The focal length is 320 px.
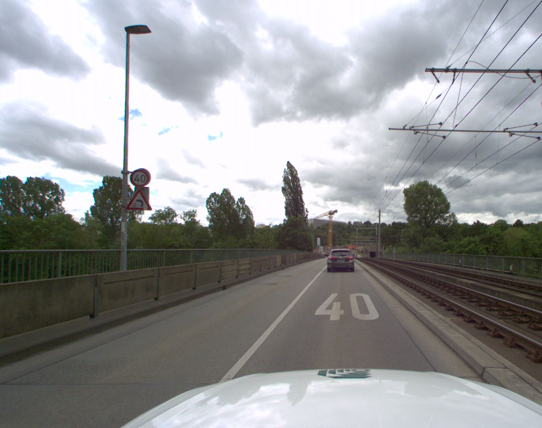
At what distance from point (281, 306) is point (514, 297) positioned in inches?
260

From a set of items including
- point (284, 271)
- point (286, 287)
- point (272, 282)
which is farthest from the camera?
point (284, 271)

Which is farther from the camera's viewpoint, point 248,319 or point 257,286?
point 257,286

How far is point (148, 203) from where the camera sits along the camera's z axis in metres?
14.1

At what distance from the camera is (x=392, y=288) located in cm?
1001

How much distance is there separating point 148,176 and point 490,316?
36.1ft

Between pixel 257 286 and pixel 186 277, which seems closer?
pixel 186 277

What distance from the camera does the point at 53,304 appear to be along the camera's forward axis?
606 cm

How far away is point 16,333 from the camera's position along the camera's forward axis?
572 cm

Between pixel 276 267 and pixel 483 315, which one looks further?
pixel 276 267

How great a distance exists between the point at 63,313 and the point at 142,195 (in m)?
6.08

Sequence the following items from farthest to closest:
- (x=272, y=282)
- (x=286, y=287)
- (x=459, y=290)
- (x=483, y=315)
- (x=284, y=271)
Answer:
(x=284, y=271), (x=272, y=282), (x=286, y=287), (x=459, y=290), (x=483, y=315)

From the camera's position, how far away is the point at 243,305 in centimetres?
869

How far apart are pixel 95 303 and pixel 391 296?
7.33m

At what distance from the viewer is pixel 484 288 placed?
31.8ft

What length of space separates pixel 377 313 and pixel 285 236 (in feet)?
239

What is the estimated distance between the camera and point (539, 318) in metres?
5.59

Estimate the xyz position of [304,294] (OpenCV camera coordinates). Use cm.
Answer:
(113, 259, 1034)

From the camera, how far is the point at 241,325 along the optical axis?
6.42 m

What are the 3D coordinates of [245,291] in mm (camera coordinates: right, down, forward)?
(-813, 2700, 11537)

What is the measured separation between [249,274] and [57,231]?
89203mm

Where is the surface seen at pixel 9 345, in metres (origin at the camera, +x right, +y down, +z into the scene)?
(-3.40, 1.77, 5.03)

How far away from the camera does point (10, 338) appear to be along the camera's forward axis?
5442 mm
